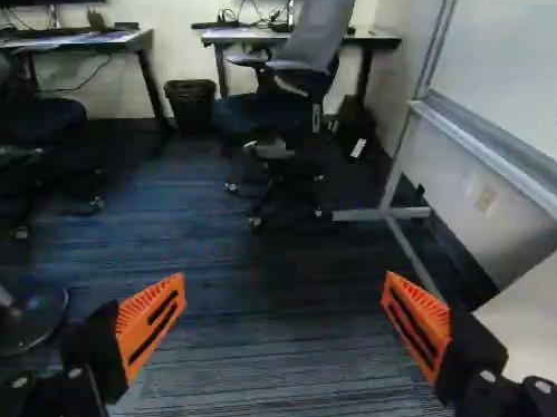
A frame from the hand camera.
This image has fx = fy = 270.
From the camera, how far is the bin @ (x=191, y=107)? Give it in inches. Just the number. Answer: 82.1
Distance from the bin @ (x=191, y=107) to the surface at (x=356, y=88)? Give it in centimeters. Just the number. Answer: 136.6
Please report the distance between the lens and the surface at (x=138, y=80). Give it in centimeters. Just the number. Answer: 216.2
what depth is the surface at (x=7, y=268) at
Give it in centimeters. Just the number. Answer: 118.0
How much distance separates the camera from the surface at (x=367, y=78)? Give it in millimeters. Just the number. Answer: 2169
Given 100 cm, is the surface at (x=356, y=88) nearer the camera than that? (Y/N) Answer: N.
